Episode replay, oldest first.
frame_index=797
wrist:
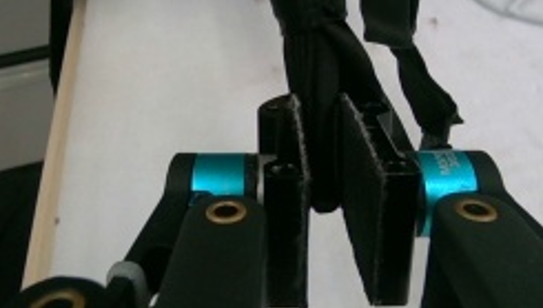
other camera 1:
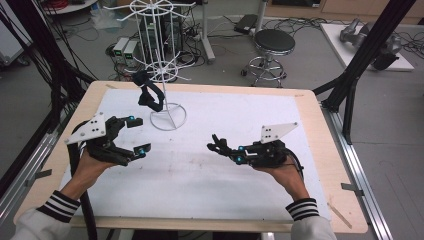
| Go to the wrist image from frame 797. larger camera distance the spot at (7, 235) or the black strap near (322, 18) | the spot at (7, 235) |
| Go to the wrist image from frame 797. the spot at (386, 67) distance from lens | 311 millimeters |
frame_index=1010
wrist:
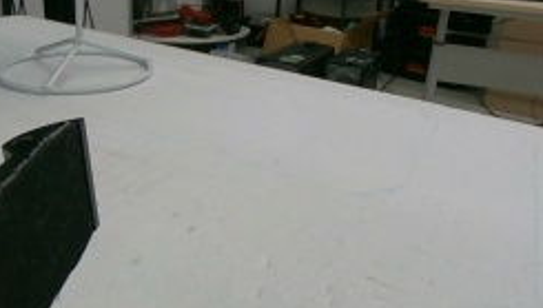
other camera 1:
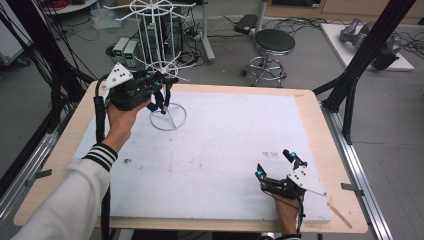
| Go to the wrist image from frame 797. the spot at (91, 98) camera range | 332 millimeters |
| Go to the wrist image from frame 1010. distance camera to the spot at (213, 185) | 273 millimeters |
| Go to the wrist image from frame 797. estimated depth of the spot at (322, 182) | 113 millimeters |
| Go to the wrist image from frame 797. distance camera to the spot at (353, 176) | 94 millimeters |
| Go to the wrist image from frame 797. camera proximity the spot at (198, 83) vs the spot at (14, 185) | the spot at (198, 83) |
